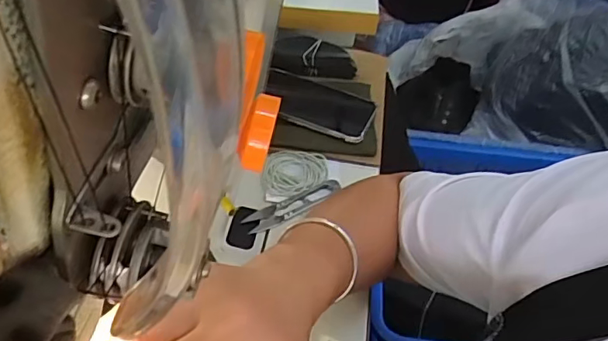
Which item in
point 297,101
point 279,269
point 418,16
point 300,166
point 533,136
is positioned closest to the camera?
point 279,269

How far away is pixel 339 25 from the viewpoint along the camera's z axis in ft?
2.99

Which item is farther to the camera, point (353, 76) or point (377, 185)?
point (353, 76)

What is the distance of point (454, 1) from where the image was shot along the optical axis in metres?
1.39

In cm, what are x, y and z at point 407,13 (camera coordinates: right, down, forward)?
(27.0, -40.9, 135.3)

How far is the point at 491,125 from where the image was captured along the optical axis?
42.69 inches

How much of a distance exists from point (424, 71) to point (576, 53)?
35.7 centimetres

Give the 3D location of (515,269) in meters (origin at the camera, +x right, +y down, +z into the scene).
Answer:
(0.132, 0.062, 0.324)

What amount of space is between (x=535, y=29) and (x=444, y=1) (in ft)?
1.13

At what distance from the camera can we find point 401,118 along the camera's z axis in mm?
1149

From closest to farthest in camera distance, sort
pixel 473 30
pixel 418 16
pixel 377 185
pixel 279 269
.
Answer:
1. pixel 279 269
2. pixel 377 185
3. pixel 473 30
4. pixel 418 16

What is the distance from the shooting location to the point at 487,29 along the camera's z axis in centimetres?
119.1

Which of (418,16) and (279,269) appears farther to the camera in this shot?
(418,16)

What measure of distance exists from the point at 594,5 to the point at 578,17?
1.35 inches

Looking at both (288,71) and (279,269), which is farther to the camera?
(288,71)

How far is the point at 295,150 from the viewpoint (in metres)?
0.63

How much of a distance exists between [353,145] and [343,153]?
0.02 metres

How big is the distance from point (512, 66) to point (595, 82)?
0.593ft

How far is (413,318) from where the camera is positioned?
860 mm

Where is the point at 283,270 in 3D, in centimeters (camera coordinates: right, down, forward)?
(-1.2, 6.0, 31.2)

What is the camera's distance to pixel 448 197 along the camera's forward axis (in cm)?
40.2

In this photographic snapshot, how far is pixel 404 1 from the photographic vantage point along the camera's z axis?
1.30m

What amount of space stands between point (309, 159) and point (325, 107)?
0.309 ft
